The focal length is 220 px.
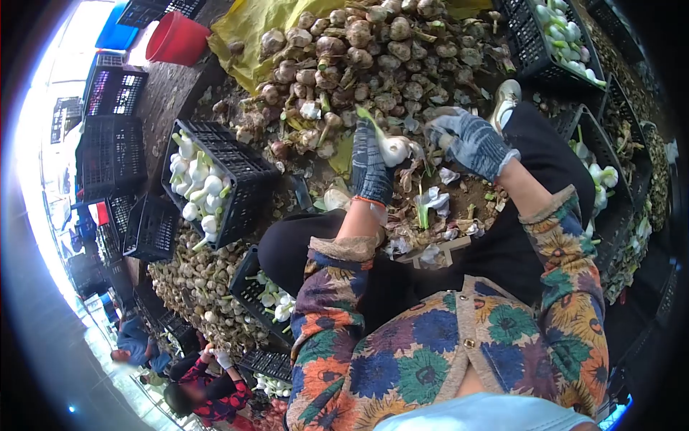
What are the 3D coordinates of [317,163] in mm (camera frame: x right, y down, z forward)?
(-98, -168, 734)

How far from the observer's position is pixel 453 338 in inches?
8.16

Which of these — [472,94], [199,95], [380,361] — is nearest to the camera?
[380,361]

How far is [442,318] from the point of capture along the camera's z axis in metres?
0.244

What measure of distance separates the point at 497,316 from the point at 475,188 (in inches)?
20.33

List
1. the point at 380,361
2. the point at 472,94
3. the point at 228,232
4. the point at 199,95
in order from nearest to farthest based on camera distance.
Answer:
the point at 380,361, the point at 472,94, the point at 228,232, the point at 199,95

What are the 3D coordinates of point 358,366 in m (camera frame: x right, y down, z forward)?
(0.014, 0.181, 0.216)

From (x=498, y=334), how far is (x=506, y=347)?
0.025 m

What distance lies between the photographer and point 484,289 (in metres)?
0.326

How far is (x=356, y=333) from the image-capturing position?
1.042 feet

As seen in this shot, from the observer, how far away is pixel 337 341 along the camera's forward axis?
25.5cm

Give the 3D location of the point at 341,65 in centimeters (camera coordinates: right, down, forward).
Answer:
(-1.4, -41.7, 52.2)

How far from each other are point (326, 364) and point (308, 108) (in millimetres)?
603

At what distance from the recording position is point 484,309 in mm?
224

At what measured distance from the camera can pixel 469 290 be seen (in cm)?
32.5

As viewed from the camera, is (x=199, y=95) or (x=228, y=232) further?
(x=199, y=95)

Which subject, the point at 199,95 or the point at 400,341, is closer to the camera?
the point at 400,341

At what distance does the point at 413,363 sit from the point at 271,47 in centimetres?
77.2

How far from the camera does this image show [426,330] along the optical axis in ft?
0.753

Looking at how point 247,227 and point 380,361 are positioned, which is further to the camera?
point 247,227

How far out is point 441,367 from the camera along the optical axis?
179mm

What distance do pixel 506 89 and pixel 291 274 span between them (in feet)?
2.495

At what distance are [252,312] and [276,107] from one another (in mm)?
721
